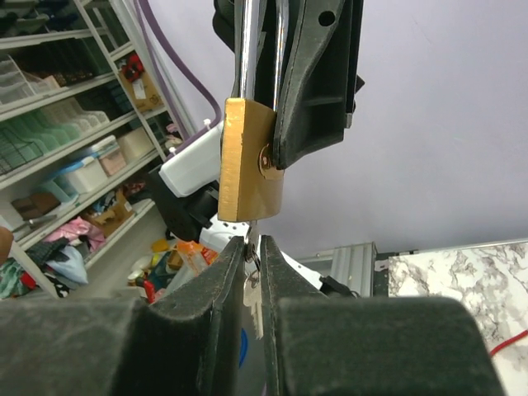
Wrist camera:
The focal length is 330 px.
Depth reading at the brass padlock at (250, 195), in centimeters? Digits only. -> 12.4
